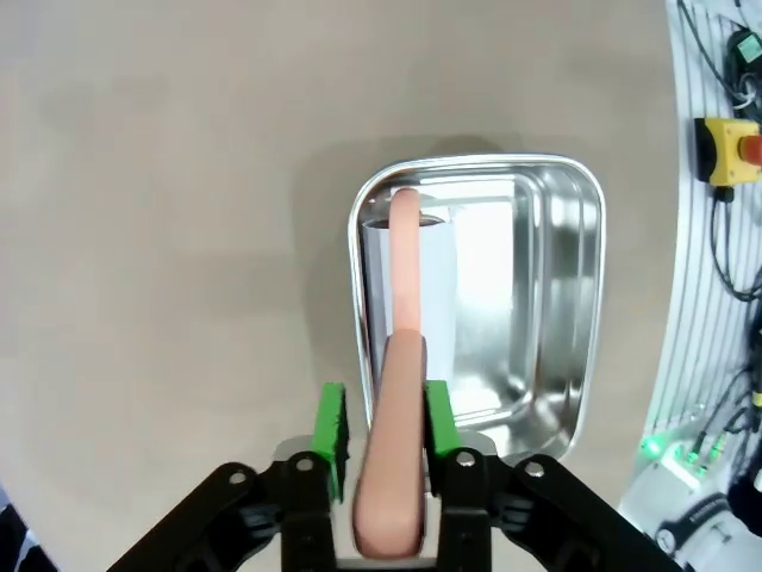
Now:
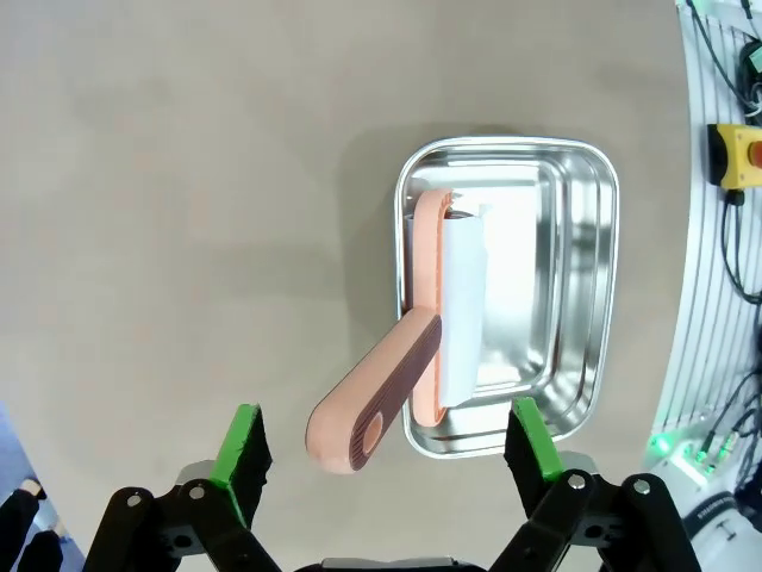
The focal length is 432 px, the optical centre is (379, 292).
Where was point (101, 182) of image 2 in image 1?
[50, 214]
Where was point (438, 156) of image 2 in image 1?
[401, 173]
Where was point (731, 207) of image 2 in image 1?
[720, 204]
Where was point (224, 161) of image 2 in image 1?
[172, 187]
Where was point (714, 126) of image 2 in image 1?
[702, 120]
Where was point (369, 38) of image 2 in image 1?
[323, 44]
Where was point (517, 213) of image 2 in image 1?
[491, 230]
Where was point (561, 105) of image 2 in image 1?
[538, 109]
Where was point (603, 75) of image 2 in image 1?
[584, 74]
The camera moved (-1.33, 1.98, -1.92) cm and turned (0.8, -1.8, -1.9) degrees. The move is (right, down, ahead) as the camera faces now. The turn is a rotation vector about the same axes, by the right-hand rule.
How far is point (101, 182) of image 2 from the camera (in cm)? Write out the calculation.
In image 1: (50, 214)
Lens distortion: too large to triangulate
Depth by eye ≈ 23.4 cm
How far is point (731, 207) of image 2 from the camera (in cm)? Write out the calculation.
In image 1: (720, 204)
Lens distortion: too large to triangulate
Depth by eye ≈ 43.8 cm
